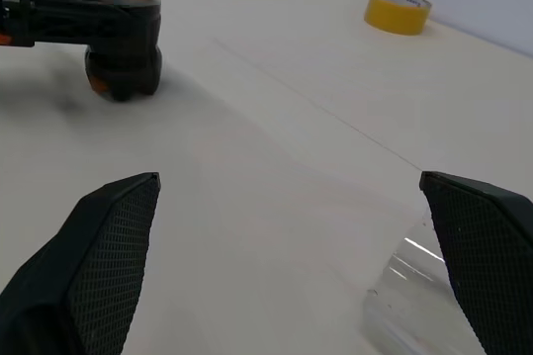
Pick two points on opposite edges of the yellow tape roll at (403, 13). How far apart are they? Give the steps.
True size ≈ 8.2 cm
Edges: (368, 4), (425, 20)
Apparent size = √((425 - 368)² + (20 - 4)²) = 59 px
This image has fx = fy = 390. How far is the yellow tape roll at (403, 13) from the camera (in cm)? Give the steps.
Depth = focal length × true size / apparent size = 390 × 8.2 / 59 = 54.2 cm
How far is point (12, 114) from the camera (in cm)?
28.3
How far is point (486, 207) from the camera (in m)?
0.076
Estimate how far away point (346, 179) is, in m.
0.274
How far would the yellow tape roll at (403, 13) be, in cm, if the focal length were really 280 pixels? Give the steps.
Depth = focal length × true size / apparent size = 280 × 8.2 / 59 = 38.9 cm
